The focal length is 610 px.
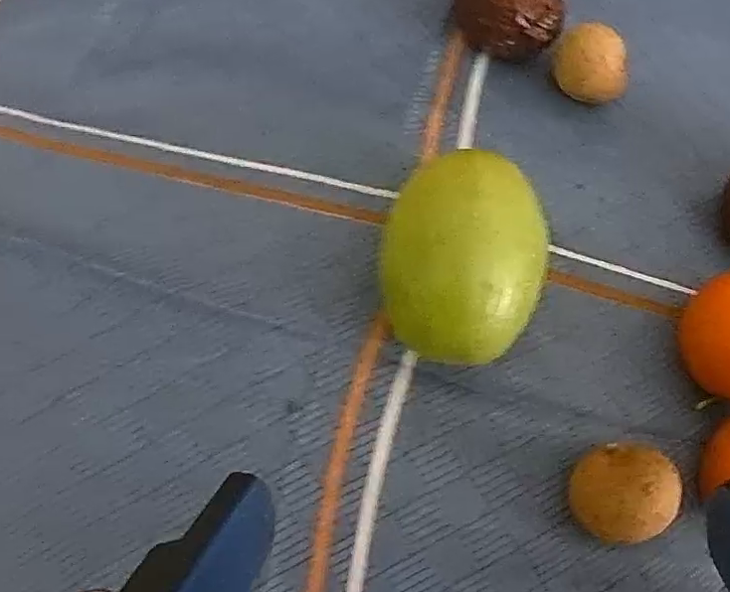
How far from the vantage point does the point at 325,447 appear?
14.7 cm

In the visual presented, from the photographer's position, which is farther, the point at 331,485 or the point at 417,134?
the point at 417,134

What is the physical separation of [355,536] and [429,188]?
84mm

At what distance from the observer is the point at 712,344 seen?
0.435 feet

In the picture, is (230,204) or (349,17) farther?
(349,17)

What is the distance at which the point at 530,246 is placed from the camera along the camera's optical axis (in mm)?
132

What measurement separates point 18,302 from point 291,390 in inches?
3.44

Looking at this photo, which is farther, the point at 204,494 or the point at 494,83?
the point at 494,83

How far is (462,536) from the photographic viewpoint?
13.9cm

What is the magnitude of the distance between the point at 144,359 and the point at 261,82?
0.089 m

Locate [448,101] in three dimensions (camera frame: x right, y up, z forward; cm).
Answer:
(2.4, 5.9, 17.7)

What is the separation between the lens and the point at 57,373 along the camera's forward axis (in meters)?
0.153

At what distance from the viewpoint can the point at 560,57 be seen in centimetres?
16.7

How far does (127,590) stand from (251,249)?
4.02 inches

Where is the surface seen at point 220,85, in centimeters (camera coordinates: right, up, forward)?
(-4.7, 6.5, 18.0)

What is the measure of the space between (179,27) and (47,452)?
0.139 metres

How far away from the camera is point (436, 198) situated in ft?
0.436

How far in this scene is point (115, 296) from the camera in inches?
6.27

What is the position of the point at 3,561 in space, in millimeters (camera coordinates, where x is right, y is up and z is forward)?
(-104, -71, 137)

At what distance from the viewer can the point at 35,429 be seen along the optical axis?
14.8 cm

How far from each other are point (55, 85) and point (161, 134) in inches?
2.03
